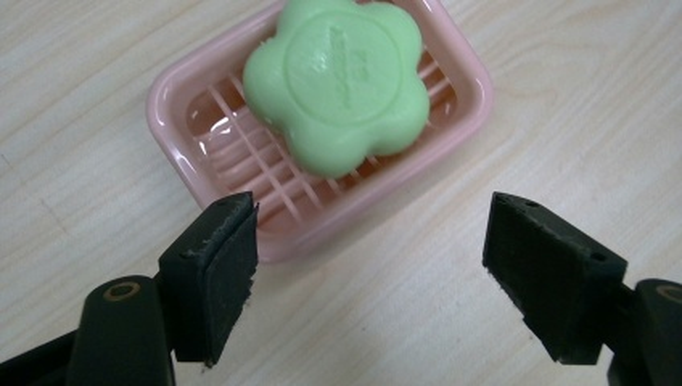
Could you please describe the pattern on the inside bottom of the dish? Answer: The bottom of the dish has an open grid of crossing bars.
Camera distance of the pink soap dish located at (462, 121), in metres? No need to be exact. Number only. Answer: 0.14
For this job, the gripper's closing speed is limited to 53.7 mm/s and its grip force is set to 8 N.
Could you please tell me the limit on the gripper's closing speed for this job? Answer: The gripper's closing speed is limited to 53.7 mm/s.
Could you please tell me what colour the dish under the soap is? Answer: Pink
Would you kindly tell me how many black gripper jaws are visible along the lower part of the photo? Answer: There are two black gripper jaws visible.
